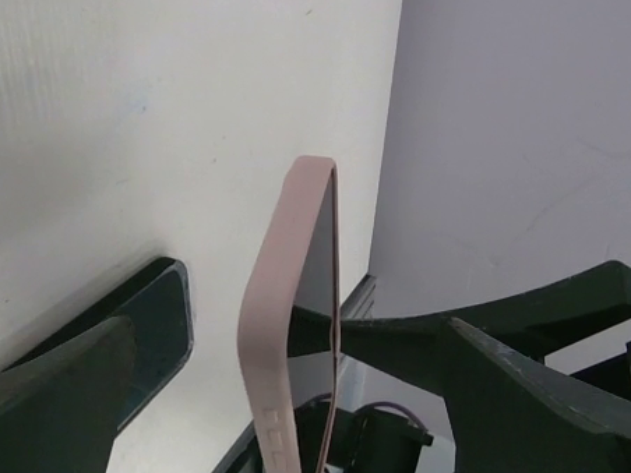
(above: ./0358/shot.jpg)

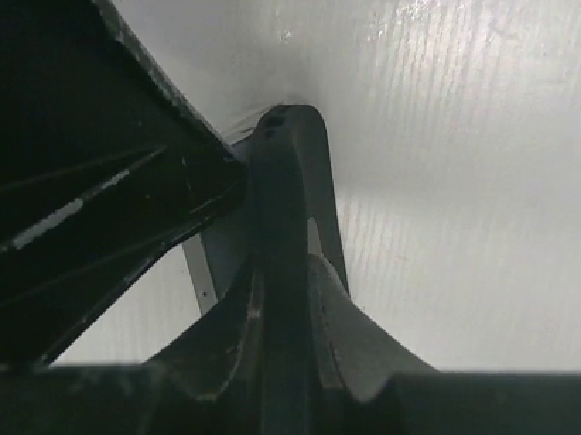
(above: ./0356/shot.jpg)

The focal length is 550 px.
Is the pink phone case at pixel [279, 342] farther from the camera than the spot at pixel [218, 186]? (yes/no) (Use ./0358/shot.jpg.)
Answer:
no
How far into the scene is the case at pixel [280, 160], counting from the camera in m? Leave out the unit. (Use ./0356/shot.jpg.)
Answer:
0.134
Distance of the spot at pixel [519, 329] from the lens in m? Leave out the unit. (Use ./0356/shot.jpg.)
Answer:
0.221
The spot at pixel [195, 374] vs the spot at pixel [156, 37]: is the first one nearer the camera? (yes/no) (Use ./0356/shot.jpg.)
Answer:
yes
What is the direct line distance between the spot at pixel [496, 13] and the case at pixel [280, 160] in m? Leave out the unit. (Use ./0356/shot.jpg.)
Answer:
0.097
